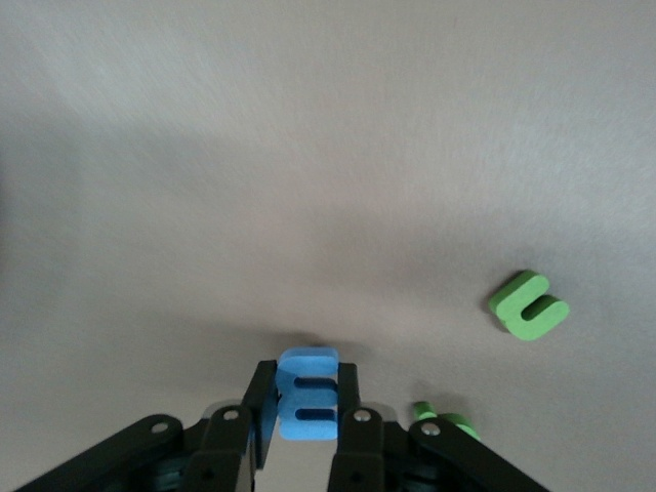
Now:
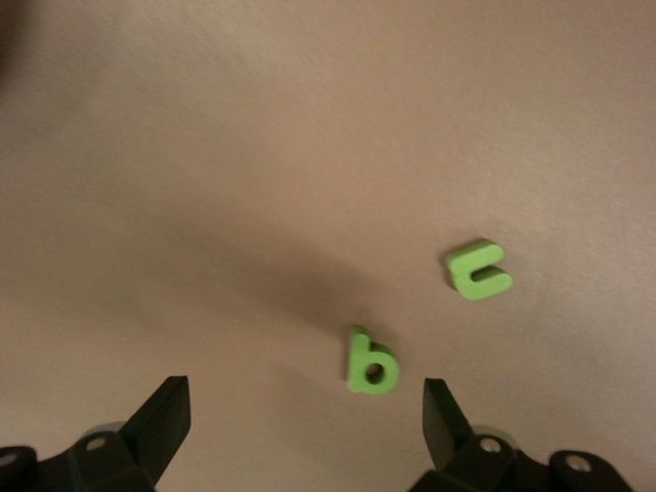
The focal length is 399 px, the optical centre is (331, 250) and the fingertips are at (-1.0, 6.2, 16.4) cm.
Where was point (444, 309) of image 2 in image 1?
[505, 356]
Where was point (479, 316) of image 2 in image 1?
[545, 352]
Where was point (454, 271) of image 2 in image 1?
[502, 316]
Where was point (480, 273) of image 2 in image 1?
[531, 309]
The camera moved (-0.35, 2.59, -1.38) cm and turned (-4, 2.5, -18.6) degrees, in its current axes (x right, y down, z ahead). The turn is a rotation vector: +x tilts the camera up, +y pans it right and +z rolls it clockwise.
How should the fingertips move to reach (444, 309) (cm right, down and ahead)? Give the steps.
In image 1: (505, 356)
Lens distortion: small
Corrected for the turn = (505, 356) rotated by (4, -2.5, 18.6) degrees = (445, 371)
Parallax in y = 371 − 309 = 62 px
Pixels from centre = 371 − 250 = 121 px
Depth = (focal length × move down − pixels from centre × move ahead) / parallax = (399 × 2.59 − 121 × (-1.38)) / 62 = (1033.41 − (-166.98)) / 62 = 1200.39 / 62 = 19.4 cm
Right of the camera = (x − centre x) × depth / focal length = (444 − 331) × 19.4 / 399 = 5.5 cm
Down from the camera = (y − centre y) × depth / focal length = (309 − 250) × 19.4 / 399 = 2.9 cm
From the fingertips = (right, down, depth) − fingertips = (5.5, 2.9, 19.4) − (-1.0, 6.2, 16.4) = (6.5, -3.3, 3.0) cm
Between the fingers? no
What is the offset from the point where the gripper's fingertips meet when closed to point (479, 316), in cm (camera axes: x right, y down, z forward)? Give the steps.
In image 1: (545, 352)
Lens distortion: small
Corrected for the turn = (545, 352) rotated by (4, -2.5, 18.6) degrees = (482, 379)
Parallax in y = 379 − 316 = 63 px
Pixels from centre = 379 − 250 = 129 px
Depth = (focal length × move down − pixels from centre × move ahead) / parallax = (399 × 2.59 − 129 × (-1.38)) / 63 = (1033.41 − (-178.02)) / 63 = 1211.43 / 63 = 19.2 cm
Right of the camera = (x − centre x) × depth / focal length = (479 − 331) × 19.2 / 399 = 7.1 cm
Down from the camera = (y − centre y) × depth / focal length = (316 − 250) × 19.2 / 399 = 3.2 cm
From the fingertips = (right, down, depth) − fingertips = (7.1, 3.2, 19.2) − (-1.0, 6.2, 16.4) = (8.1, -3.0, 2.8) cm
Between the fingers? no
